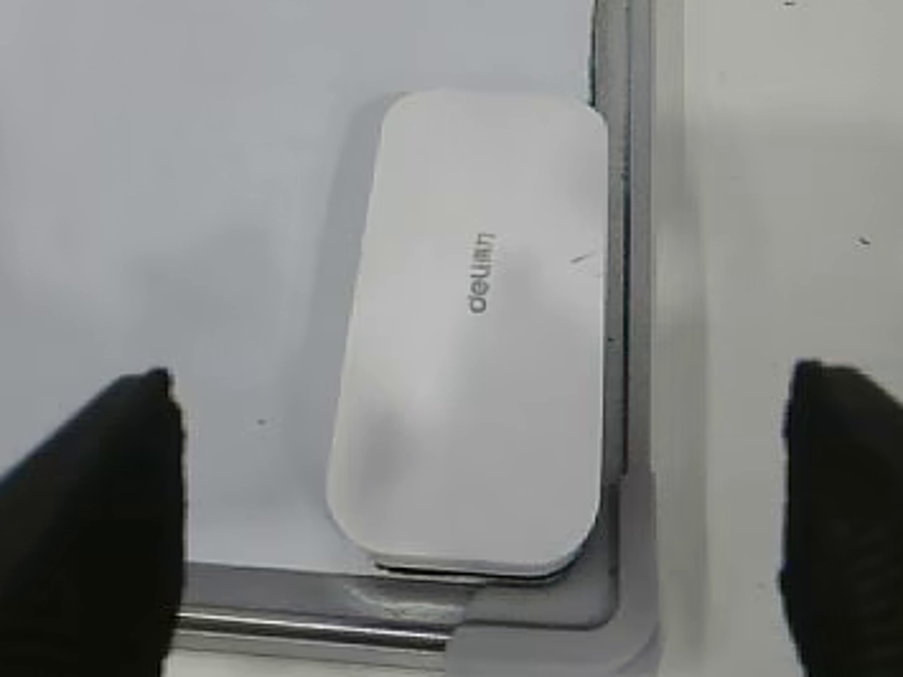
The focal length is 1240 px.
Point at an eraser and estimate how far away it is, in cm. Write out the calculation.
Pixel: (476, 334)
Endpoints: (349, 325), (600, 342)
Span in the image = √((600 - 349)² + (342 - 325)²) = 252 px
Physical span ≈ 6.1 cm
Distance = focal length · physical span / span in the image = 1240 · 6.1 / 252 = 30.0 cm
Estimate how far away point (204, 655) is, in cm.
29.9
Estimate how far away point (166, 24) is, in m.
0.402
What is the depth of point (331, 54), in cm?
39.5
